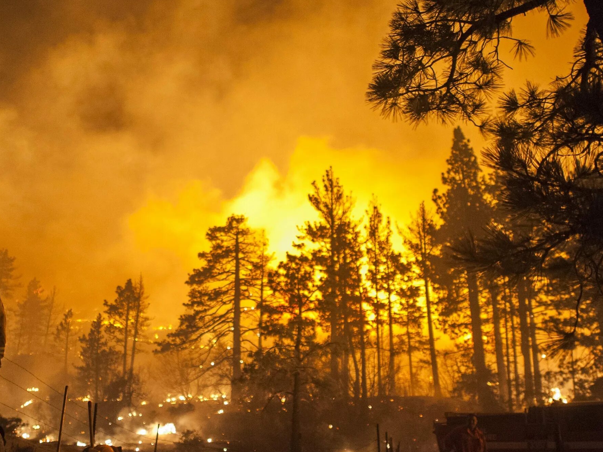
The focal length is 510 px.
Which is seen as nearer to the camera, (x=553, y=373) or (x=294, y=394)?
(x=294, y=394)

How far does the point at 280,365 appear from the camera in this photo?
73.1 ft

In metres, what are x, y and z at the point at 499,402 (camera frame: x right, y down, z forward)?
(11.08, 10.13, 30.37)

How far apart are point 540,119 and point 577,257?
181 cm

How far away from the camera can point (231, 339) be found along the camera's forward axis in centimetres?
3145

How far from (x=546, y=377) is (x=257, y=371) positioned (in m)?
16.2

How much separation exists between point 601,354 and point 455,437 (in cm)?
2067

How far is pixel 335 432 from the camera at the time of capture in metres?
26.7

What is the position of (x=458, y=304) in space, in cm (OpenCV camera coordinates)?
(969, 505, 3366)

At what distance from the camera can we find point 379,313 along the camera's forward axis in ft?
115

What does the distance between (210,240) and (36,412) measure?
28.9m

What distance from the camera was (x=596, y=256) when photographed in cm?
824

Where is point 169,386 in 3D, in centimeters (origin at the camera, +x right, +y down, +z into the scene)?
(-1543, 1874, 5689)

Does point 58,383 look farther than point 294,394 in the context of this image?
Yes

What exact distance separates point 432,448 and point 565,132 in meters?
24.3

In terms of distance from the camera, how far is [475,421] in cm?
1126

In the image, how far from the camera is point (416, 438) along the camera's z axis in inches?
1048

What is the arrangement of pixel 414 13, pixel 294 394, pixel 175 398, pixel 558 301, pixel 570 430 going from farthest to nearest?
1. pixel 175 398
2. pixel 558 301
3. pixel 294 394
4. pixel 570 430
5. pixel 414 13

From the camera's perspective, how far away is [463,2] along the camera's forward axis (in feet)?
21.3

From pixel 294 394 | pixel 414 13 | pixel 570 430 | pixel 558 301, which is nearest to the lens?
pixel 414 13

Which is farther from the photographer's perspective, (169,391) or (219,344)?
(169,391)

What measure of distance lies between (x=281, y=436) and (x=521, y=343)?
1655cm

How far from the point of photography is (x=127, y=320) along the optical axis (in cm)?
4780
